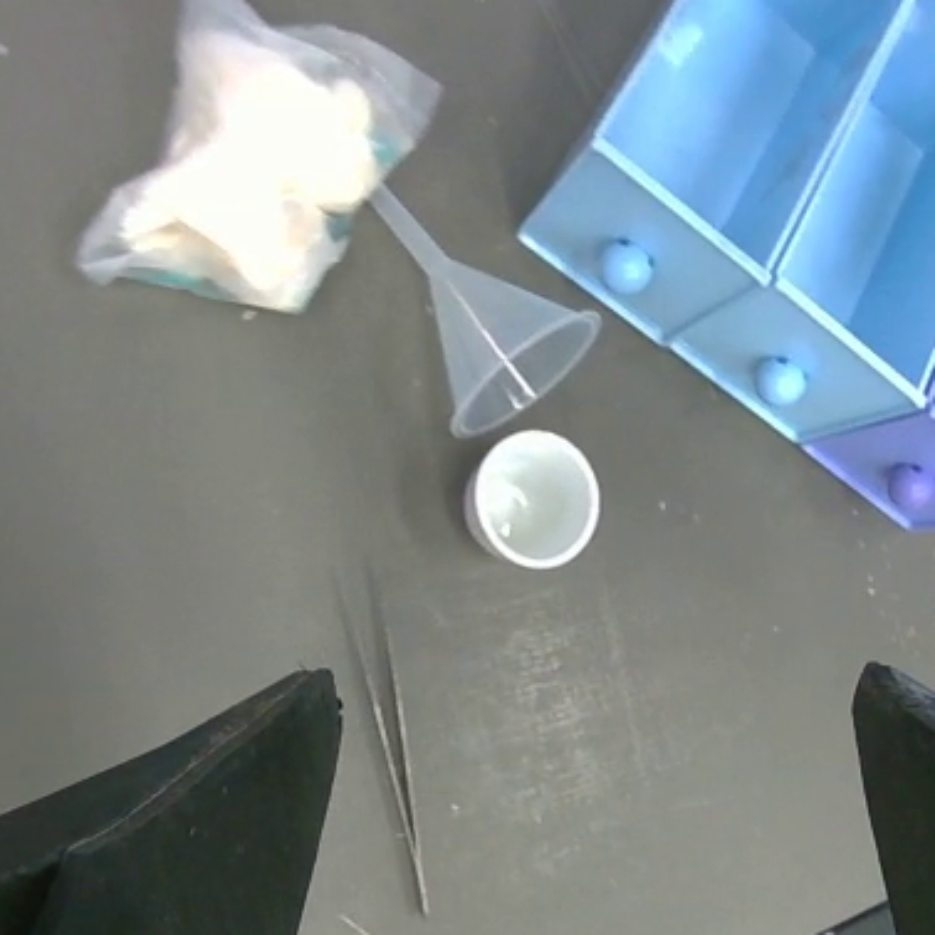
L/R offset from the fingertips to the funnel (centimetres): left 2.7
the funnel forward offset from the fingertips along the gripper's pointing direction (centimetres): 17.5
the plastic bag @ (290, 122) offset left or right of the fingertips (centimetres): left 9.6
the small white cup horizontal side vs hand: left
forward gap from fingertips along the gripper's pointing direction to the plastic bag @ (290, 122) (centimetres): 22.0
